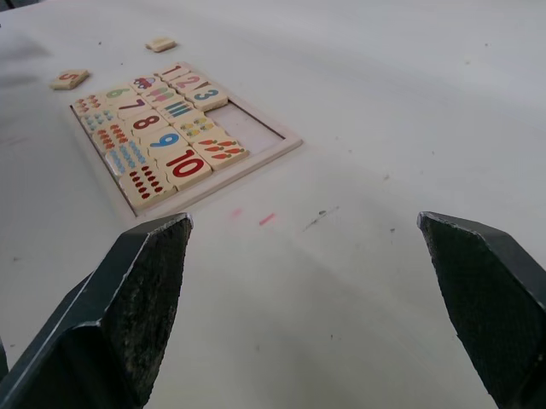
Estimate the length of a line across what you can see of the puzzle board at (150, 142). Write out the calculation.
Physical size ≈ 12.6 cm
Opposite edges: (97, 172), (236, 96)
Size in the image = √((236 − 97)² + (172 − 96)²) = 158 px
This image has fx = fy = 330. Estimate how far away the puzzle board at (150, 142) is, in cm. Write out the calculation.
Depth = focal length × physical size / size in the image = 330 × 12.6 / 158 = 26.3 cm
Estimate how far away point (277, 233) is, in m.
0.179
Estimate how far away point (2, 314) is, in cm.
16.1
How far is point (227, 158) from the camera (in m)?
0.222
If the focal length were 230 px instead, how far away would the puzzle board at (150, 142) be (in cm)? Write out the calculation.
Depth = focal length × physical size / size in the image = 230 × 12.6 / 158 = 18.3 cm
